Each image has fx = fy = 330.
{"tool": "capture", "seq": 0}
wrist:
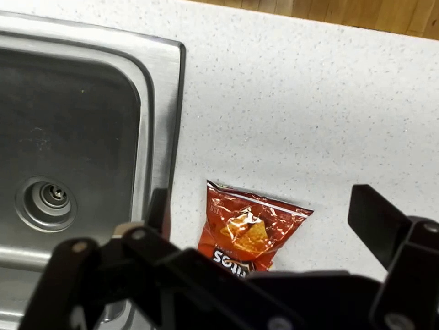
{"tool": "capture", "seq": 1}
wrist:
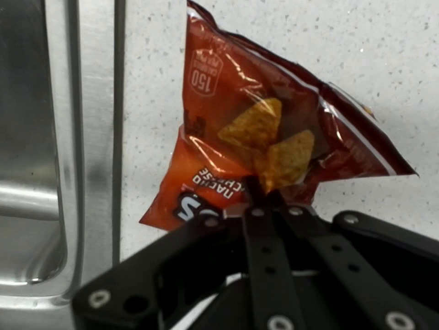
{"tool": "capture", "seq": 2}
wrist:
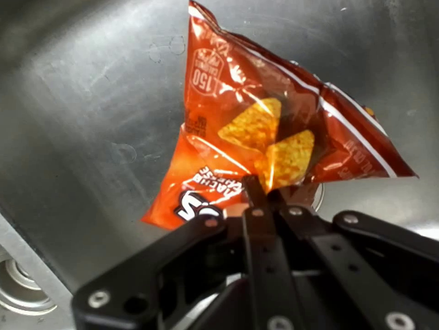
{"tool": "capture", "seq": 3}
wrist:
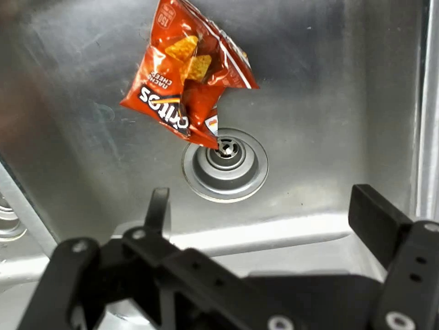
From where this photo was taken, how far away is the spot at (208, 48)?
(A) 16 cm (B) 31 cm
B
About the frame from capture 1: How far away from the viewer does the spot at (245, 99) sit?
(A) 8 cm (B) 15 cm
B
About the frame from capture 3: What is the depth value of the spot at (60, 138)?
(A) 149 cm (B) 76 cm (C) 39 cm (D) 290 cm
C
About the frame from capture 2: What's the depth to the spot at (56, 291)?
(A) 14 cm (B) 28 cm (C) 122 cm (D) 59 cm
B
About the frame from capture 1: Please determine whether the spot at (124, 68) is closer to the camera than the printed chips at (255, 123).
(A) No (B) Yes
A
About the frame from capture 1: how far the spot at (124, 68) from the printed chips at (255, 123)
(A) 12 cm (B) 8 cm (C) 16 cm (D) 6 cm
A
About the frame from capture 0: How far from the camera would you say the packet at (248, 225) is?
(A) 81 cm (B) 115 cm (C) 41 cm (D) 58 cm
C
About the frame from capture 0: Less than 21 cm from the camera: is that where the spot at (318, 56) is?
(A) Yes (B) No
B
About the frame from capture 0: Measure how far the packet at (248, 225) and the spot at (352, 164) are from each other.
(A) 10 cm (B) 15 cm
B
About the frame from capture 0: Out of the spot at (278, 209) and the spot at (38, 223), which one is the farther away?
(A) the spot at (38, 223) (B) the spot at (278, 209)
A
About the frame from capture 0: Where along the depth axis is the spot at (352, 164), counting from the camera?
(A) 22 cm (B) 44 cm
B
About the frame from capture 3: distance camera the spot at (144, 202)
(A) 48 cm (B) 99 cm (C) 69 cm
A
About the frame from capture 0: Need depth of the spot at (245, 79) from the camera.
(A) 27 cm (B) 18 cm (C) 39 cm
C
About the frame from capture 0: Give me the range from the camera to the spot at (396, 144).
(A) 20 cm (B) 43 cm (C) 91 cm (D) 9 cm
B
